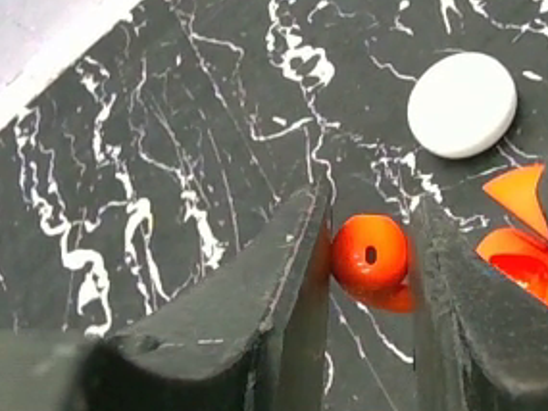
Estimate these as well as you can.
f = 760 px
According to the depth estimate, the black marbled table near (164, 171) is 44.5cm from the camera.
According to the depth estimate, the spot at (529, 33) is 33.2cm from the camera.
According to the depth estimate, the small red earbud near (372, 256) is 14.4cm from the camera.
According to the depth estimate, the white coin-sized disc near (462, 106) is 32.0cm from the camera.
